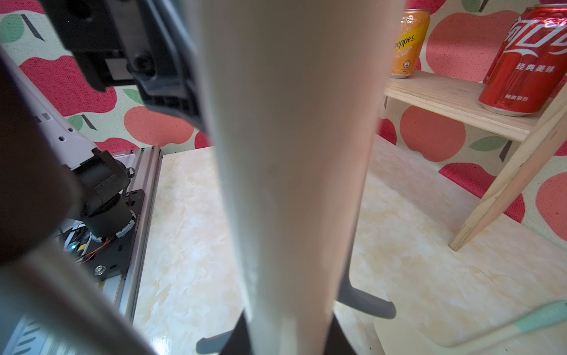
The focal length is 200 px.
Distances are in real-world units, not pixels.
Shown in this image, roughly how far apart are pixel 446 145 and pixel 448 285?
1.226 feet

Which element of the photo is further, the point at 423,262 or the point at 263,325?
the point at 423,262

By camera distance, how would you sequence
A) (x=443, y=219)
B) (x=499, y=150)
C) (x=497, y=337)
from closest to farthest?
1. (x=497, y=337)
2. (x=443, y=219)
3. (x=499, y=150)

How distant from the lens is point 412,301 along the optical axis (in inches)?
11.65

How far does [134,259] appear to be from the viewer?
340 millimetres

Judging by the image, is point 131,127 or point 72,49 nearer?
point 72,49

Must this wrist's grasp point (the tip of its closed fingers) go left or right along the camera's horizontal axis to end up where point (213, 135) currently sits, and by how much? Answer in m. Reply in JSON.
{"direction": "left", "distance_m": 0.021}

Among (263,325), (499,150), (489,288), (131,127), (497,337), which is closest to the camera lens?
(263,325)

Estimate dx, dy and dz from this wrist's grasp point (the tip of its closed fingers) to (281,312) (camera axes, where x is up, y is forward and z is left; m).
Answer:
(0.009, -0.033, 0.002)

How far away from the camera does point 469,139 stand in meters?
0.490

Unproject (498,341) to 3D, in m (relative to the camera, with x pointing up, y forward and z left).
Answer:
(-0.207, 0.259, -0.278)

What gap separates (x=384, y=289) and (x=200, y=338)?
0.894 feet

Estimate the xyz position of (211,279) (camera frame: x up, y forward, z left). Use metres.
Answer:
(-0.162, 0.318, 0.117)

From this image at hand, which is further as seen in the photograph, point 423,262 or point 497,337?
point 423,262

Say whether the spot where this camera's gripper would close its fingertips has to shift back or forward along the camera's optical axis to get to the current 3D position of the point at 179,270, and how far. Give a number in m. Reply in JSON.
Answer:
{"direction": "forward", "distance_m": 0.234}

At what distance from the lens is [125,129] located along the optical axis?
589 mm

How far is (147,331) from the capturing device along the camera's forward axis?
0.265 meters

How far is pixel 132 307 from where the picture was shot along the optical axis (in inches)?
11.40

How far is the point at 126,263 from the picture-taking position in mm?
328

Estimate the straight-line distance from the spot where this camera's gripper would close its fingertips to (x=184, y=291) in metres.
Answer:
0.286

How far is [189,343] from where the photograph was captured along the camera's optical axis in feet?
0.838

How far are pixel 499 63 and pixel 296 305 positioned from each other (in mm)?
401

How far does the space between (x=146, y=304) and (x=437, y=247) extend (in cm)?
49.4

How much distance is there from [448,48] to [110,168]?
760 millimetres

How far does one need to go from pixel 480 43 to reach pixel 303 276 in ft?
2.104

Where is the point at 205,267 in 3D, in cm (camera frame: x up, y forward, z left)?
(-15.1, 33.3, 13.3)

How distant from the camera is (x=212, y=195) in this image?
18.32 inches
